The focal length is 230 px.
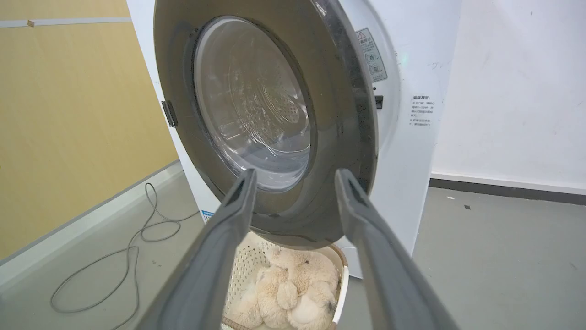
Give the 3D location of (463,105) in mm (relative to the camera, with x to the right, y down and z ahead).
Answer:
(570, -195, 724)

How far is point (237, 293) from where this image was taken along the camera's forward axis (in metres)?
0.575

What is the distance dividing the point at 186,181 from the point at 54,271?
60.4 centimetres

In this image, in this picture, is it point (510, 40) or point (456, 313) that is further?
point (510, 40)

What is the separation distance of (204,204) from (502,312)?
0.819m

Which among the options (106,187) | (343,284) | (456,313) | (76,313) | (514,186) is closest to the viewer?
(343,284)

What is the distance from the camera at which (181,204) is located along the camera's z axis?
102.1 centimetres

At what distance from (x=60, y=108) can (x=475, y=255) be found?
1476 millimetres

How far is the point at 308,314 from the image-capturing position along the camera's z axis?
0.433 m

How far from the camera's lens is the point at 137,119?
103.5 cm

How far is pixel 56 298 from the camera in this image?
63.9 cm

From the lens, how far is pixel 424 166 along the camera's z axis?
1.223ft

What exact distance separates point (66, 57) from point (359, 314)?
1286 millimetres

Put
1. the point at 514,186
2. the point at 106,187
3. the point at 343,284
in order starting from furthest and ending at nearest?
the point at 106,187
the point at 514,186
the point at 343,284

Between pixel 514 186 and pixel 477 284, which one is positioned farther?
pixel 514 186

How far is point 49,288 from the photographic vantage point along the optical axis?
2.209 ft

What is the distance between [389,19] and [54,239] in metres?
1.256

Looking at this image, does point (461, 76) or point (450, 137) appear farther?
point (450, 137)

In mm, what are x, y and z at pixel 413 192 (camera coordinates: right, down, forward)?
(221, 51, 404)

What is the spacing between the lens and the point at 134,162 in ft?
3.448

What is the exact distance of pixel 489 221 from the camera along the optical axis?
0.723 meters

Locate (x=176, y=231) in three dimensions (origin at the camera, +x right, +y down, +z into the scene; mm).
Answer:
(-448, 260, 863)

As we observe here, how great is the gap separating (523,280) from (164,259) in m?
1.050
